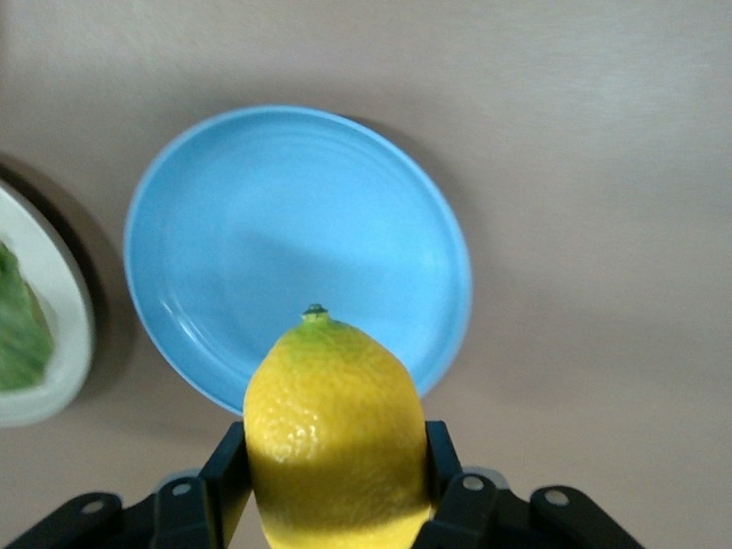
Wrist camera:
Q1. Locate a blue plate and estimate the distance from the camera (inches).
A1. (287,235), 10.3 in

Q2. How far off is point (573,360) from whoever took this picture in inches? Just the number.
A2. 10.9

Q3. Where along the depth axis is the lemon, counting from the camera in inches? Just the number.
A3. 4.7

